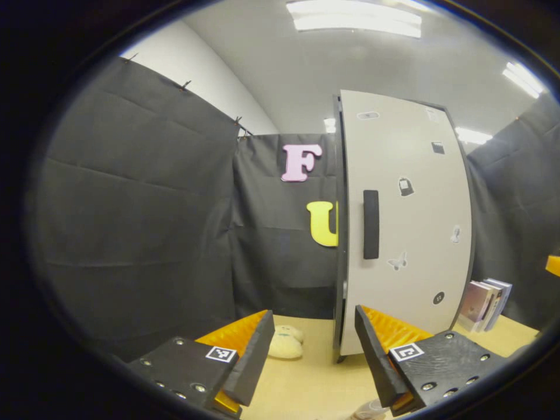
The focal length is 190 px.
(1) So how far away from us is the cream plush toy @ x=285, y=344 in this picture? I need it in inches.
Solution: About 20 in
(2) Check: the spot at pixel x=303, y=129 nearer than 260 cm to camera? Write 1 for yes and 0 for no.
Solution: 0
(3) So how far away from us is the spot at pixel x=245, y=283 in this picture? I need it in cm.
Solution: About 116 cm
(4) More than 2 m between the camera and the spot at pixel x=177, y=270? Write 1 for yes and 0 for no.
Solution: 0
